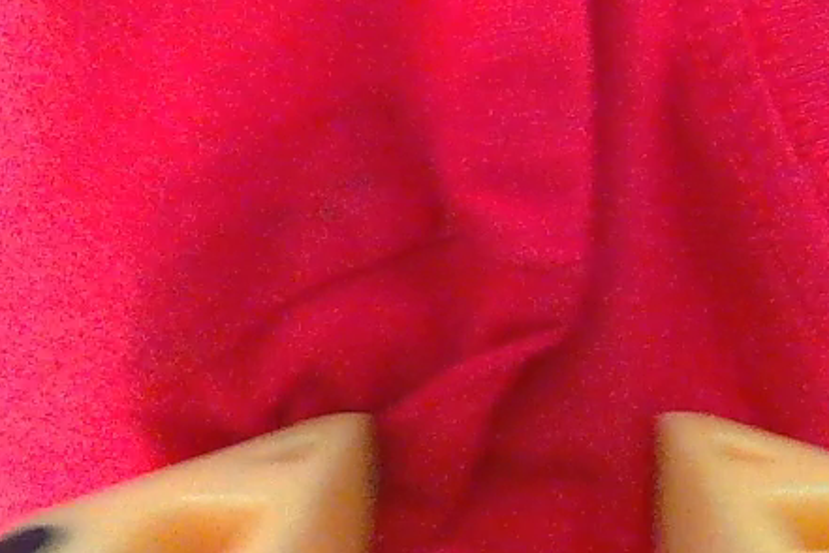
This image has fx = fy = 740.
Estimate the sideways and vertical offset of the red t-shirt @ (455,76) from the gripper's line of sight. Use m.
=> Left: 0.007 m / up: 0.045 m.
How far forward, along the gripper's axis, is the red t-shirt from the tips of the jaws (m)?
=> 0.012 m.
